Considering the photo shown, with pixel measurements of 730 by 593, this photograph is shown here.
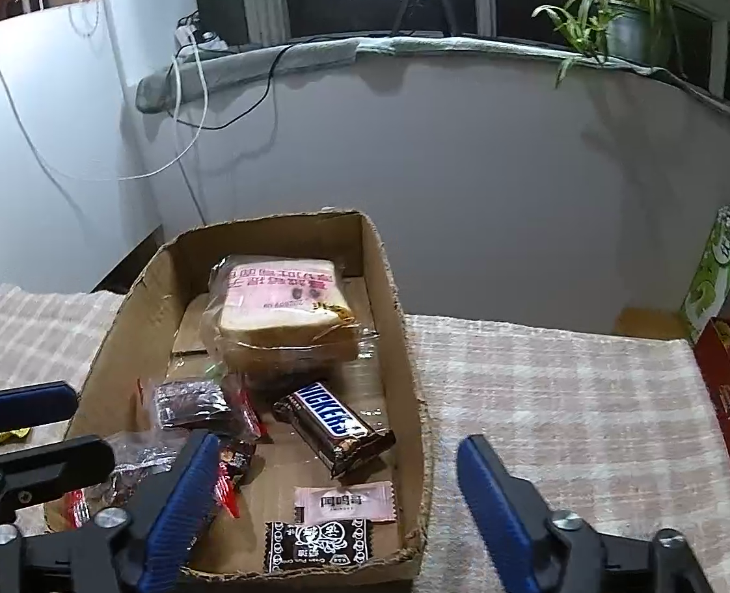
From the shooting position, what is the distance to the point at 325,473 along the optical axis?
0.190 metres

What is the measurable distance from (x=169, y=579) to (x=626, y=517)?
21.5 cm

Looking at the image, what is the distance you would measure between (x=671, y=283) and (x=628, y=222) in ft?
0.574

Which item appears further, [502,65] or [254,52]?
[254,52]

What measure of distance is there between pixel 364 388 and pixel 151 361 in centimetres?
14.5

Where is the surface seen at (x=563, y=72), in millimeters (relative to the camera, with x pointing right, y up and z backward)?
(243, 276, -388)

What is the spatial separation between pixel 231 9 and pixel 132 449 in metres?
1.316

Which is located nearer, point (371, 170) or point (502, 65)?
point (502, 65)

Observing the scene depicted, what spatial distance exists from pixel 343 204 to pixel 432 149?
0.588 ft

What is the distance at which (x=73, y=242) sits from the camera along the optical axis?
0.540 m

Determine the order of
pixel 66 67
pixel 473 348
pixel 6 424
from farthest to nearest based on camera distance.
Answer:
pixel 66 67 → pixel 473 348 → pixel 6 424

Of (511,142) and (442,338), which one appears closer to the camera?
(442,338)

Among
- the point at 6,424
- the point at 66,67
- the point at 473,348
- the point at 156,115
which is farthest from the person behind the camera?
the point at 156,115

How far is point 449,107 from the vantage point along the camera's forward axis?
0.536m

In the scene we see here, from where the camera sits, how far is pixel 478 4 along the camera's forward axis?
97.0cm

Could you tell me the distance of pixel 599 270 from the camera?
630 mm

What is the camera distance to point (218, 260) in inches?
12.33

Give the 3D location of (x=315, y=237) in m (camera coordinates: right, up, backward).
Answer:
(-0.038, 0.047, -0.313)

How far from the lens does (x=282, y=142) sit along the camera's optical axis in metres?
0.620

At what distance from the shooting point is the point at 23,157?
0.406 m

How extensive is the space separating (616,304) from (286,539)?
2.394ft

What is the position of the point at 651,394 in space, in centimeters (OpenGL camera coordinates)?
(20.0, -6.1, -21.9)

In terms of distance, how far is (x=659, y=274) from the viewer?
1.967 ft
